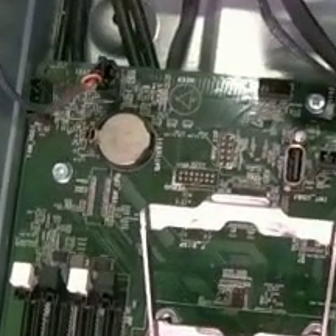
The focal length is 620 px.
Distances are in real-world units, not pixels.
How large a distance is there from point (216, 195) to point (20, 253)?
7.8 cm

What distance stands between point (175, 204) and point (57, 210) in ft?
0.15

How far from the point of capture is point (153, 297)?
232 mm

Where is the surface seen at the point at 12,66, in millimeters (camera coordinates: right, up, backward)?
(-56, 37, -246)

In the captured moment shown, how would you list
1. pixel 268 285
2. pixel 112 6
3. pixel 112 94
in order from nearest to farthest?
pixel 268 285 < pixel 112 94 < pixel 112 6

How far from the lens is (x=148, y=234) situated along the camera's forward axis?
23.6 centimetres

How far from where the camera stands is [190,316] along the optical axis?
9.02 inches

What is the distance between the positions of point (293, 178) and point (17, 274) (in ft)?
0.34

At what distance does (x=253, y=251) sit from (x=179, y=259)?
0.091 feet

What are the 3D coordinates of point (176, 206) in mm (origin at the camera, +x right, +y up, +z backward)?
(4, -15, -238)

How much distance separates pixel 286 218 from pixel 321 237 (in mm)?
15

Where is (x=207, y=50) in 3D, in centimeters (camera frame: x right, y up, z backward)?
(1.7, 4.9, -26.3)

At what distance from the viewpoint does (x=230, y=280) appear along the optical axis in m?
0.23

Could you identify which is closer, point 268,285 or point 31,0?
point 268,285

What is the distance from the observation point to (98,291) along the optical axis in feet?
0.72

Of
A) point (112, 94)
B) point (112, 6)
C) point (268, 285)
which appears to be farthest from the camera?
point (112, 6)

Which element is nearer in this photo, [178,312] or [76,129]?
[178,312]

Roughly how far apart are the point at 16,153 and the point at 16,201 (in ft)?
0.06

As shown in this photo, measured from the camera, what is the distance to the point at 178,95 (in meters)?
0.25

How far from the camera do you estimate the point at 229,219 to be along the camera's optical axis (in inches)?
9.17

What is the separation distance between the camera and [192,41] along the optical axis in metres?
0.27

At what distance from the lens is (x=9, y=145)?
9.74 inches

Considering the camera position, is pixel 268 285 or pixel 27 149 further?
pixel 27 149
